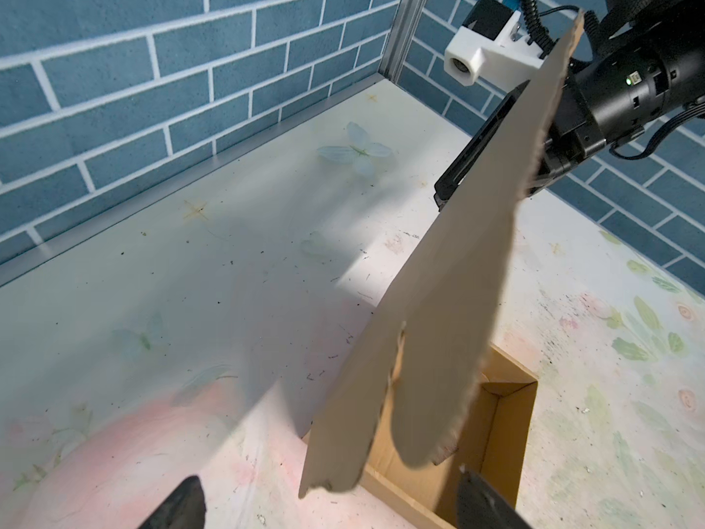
<question>Depth reading at the spot at 208,432, in cm?</question>
<answer>24 cm</answer>
<question>Tell me the distance between the camera and the spot at 177,278. Give it in cm.</question>
<answer>30 cm</answer>
<question>Which of the spot at 549,410 and the spot at 659,205 is the camera farther from?</question>
<answer>The spot at 659,205</answer>
<question>How far from the camera would you say the spot at 221,304 is, in cm?</question>
<answer>30 cm</answer>
<question>At what distance from the camera does the spot at 569,450 appear, in cm?</question>
<answer>33 cm</answer>
<question>For this image, determine the depth of the spot at 661,528. Give it in cm.</question>
<answer>31 cm</answer>
<question>Estimate the real-world distance between the spot at 221,304 and the spot at 208,432. Give it in cm.</question>
<answer>11 cm</answer>
